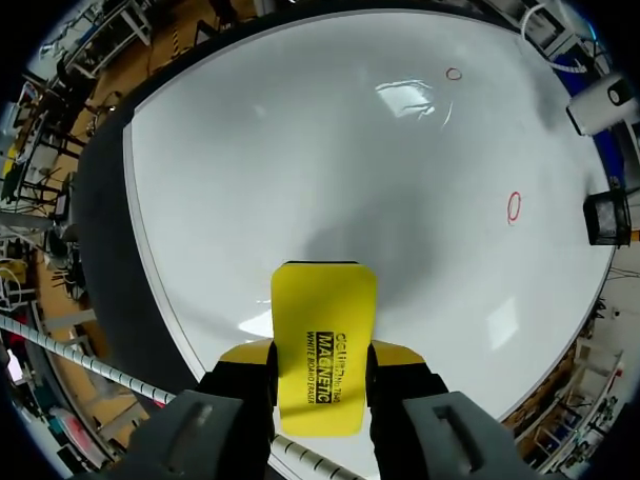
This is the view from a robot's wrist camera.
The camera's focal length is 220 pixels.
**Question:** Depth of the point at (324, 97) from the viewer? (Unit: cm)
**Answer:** 16.7 cm

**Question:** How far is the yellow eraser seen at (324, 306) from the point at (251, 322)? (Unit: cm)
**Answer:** 9.4 cm

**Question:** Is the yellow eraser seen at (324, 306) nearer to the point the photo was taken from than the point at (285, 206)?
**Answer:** Yes

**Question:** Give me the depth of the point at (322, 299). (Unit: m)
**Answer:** 0.092 m

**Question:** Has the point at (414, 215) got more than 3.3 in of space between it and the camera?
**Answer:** Yes

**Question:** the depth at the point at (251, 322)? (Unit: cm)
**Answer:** 15.8 cm

